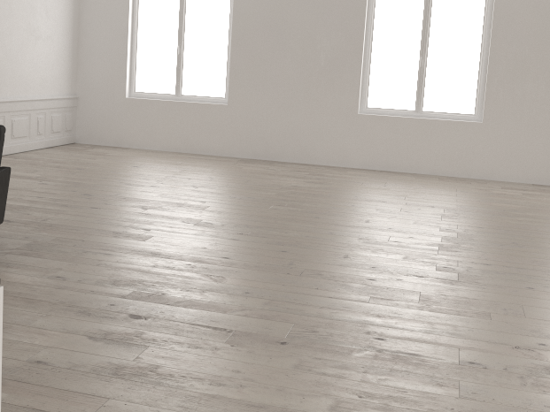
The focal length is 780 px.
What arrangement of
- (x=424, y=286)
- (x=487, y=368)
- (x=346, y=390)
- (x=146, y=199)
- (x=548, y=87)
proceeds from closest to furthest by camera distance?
1. (x=346, y=390)
2. (x=487, y=368)
3. (x=424, y=286)
4. (x=146, y=199)
5. (x=548, y=87)

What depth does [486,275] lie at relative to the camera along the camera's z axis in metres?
6.03

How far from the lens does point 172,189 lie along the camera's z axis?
8.91m

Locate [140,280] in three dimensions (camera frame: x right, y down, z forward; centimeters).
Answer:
(-90, 50, 520)

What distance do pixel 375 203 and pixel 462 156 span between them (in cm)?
327

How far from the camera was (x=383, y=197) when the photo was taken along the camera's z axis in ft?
30.7

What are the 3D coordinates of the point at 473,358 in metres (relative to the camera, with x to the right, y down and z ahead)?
(1.03, 0.80, 4.25)

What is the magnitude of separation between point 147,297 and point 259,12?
26.1 ft

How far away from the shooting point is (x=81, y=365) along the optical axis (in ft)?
12.2

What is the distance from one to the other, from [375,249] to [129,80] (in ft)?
24.0

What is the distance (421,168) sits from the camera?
11807mm

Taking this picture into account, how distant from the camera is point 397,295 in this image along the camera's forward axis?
5.31m

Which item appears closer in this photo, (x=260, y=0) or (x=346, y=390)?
(x=346, y=390)

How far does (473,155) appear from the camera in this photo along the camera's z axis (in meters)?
11.6

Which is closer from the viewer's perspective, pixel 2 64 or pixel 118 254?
pixel 118 254

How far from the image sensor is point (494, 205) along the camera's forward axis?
9.32 metres

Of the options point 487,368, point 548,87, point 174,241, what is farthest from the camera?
point 548,87

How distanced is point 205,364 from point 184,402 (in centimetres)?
45

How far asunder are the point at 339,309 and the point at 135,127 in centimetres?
844

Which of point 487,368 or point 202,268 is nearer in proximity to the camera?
point 487,368

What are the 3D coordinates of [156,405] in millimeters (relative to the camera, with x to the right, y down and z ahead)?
(-510, 853, 3368)

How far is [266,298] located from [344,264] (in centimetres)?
117

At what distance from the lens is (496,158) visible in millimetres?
11550
